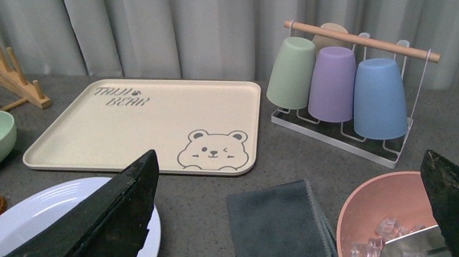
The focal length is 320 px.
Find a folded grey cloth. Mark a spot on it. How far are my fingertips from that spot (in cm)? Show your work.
Where the fingertips would meet: pixel (282, 157), depth ≈ 10.0 cm
Folded grey cloth: pixel (277, 227), depth ≈ 40.4 cm
Ahead = object depth - fingertip depth = 40.4 - 10.0 = 30.4 cm
Right of the fingertips ≈ 1.8 cm
Down from the fingertips ≈ 15.7 cm
Total distance = √(ahead² + right² + down²) = √(30.4² + 1.8² + 15.7²) = 34.3 cm
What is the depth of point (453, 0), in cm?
63.5
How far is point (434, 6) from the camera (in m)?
0.668
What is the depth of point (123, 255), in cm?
7.9
